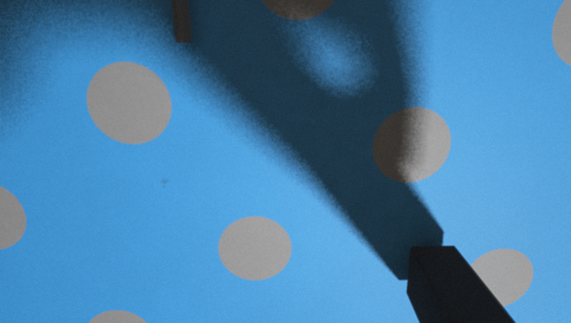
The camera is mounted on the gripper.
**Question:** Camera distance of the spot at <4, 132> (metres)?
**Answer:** 0.083

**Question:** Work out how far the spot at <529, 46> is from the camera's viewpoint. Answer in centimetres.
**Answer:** 8.1

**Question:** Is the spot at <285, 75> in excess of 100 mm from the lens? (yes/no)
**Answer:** no

